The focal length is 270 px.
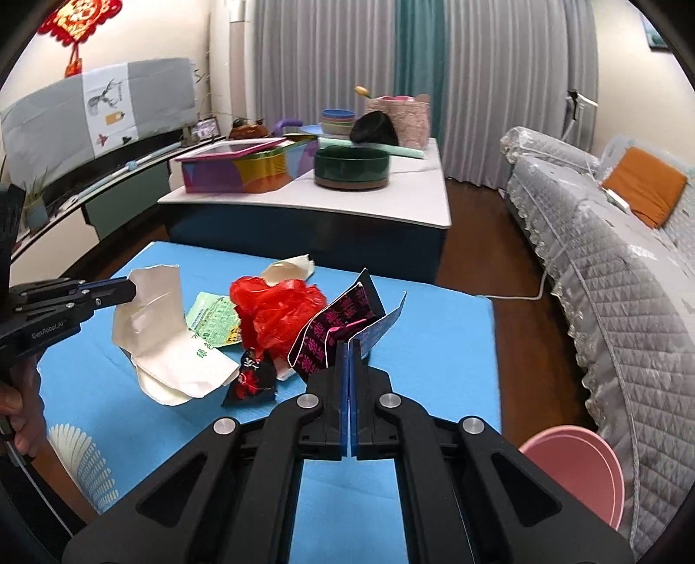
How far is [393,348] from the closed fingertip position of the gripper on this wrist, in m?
0.191

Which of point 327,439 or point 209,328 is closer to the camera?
point 327,439

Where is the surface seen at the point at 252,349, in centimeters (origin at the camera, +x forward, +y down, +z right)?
(27.2, 7.0, -10.4)

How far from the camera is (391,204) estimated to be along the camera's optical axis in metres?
0.397

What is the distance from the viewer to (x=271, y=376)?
25.3 centimetres

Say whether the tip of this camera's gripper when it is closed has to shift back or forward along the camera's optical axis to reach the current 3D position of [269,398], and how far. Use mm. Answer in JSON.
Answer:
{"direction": "forward", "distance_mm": 121}

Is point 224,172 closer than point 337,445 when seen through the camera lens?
No

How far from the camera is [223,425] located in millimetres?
63

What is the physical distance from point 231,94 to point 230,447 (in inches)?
87.33

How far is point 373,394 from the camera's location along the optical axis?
84 mm

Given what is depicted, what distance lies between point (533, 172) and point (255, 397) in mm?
1443

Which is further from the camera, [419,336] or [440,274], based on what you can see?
[440,274]

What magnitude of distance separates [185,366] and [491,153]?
2.277 meters

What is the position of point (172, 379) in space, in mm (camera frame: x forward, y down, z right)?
(186, 83, -153)

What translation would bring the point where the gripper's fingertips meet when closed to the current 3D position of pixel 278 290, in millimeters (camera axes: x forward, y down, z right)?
(113, -32, -65)

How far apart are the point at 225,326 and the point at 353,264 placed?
0.215 m

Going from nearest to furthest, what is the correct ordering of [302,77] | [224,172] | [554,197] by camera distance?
1. [224,172]
2. [554,197]
3. [302,77]

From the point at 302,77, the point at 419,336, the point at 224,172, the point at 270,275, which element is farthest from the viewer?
the point at 302,77

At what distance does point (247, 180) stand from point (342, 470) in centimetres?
45.5

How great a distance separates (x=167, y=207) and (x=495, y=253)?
1.262 meters

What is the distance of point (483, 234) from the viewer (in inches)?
49.24

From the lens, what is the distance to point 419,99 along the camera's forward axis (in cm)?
73.7

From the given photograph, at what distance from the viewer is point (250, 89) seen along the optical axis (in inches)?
61.69

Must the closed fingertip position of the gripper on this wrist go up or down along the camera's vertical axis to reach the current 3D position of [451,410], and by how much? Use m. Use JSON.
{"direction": "down", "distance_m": 0.094}

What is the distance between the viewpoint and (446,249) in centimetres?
112.6

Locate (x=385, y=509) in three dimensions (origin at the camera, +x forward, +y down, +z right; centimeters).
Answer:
(16.5, 19.2, 3.3)

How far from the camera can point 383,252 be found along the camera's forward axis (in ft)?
1.295
